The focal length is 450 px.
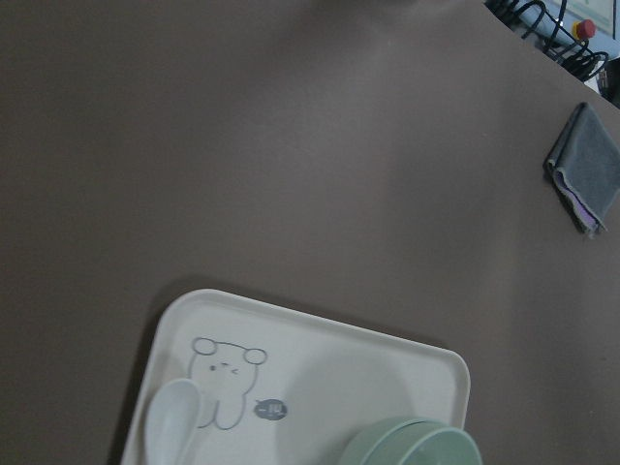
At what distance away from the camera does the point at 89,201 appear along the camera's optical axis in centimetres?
29.8

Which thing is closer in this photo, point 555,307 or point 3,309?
point 3,309

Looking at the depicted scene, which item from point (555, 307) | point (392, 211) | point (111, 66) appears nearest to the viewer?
point (111, 66)

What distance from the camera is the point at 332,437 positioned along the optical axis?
379mm

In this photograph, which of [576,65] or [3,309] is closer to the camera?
[3,309]

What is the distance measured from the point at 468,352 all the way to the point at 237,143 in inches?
12.26

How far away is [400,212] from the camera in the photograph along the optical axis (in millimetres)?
427

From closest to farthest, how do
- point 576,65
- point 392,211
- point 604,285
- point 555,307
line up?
point 392,211 → point 555,307 → point 604,285 → point 576,65

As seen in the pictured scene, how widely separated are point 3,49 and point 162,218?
141 mm

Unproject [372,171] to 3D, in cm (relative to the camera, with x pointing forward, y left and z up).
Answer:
(41.2, -5.7, 5.8)

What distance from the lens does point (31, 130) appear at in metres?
0.284

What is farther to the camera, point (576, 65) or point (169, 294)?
point (576, 65)

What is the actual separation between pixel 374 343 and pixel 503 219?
21.4 centimetres

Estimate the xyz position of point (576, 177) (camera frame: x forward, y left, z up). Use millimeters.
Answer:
(551, -326, 70)

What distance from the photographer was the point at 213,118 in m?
0.342

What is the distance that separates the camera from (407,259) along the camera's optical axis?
42.8 cm

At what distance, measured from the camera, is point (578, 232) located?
1.853 feet

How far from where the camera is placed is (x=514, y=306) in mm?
500

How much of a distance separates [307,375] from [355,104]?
0.787 ft

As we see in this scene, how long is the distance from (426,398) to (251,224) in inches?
9.48

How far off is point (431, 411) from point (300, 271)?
0.644 feet

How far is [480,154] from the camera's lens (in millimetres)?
483

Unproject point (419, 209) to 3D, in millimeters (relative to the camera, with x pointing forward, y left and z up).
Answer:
(438, -106, 25)
